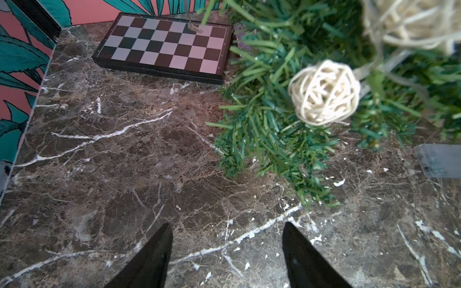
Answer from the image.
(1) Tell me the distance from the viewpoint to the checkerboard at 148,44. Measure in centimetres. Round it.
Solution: The camera sees the checkerboard at 148,44 at a depth of 35 centimetres.
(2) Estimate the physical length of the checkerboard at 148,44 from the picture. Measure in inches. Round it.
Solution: The overall length of the checkerboard at 148,44 works out to 11 inches.
